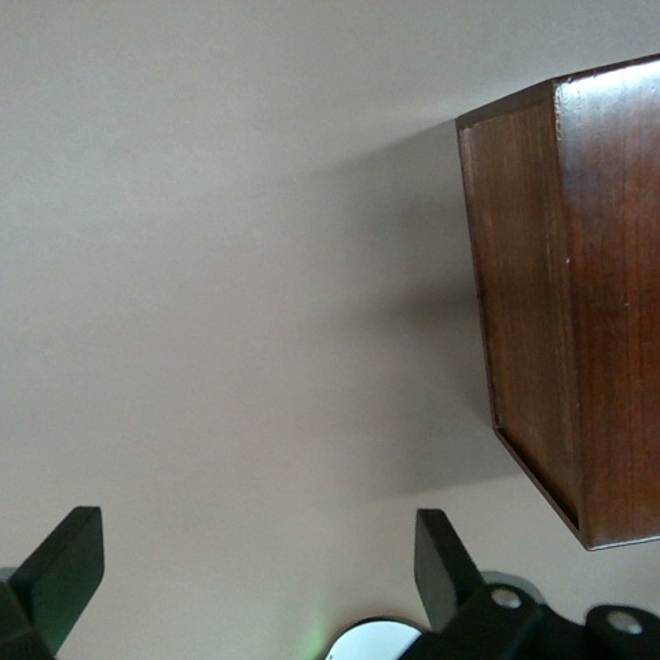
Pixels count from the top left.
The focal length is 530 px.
For a straight-on approach to the wooden box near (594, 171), shift the end effector 0.202 m to the right and 0.151 m up.
The axial distance from the jaws to the wooden box is 0.186 m.
